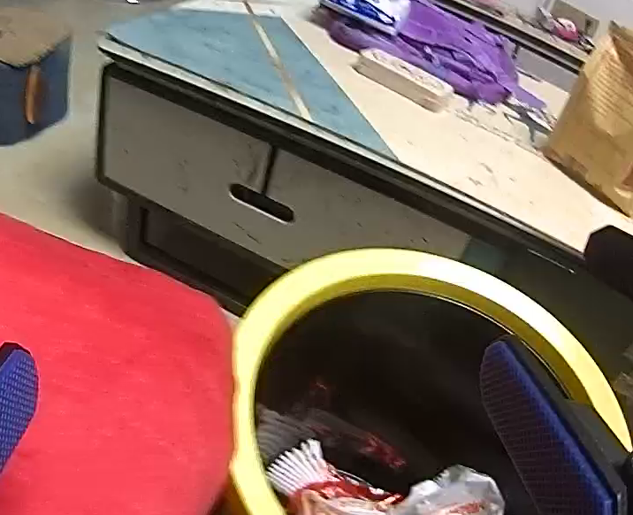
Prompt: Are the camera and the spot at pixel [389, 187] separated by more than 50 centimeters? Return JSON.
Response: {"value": true}

